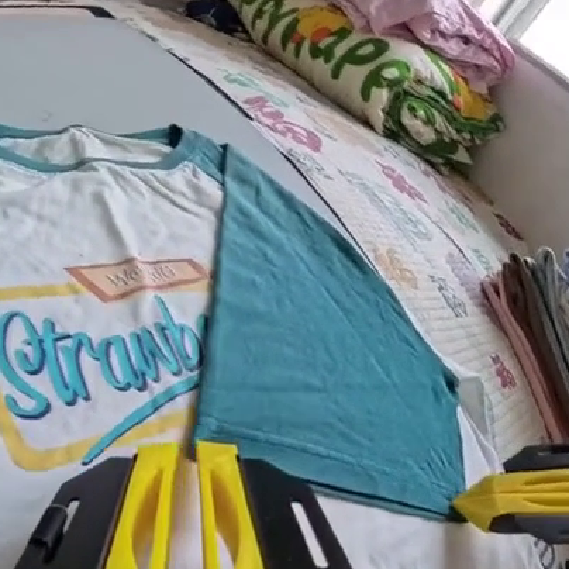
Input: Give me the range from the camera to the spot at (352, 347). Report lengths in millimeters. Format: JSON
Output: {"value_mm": 714}
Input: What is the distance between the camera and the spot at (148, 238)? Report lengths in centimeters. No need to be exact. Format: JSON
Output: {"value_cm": 66}
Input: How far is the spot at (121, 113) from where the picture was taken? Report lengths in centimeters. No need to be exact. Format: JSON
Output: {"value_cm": 102}
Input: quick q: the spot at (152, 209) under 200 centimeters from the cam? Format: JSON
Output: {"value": true}
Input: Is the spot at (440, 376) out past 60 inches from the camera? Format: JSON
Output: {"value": false}
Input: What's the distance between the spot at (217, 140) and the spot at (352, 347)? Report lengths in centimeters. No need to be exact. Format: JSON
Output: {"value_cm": 72}
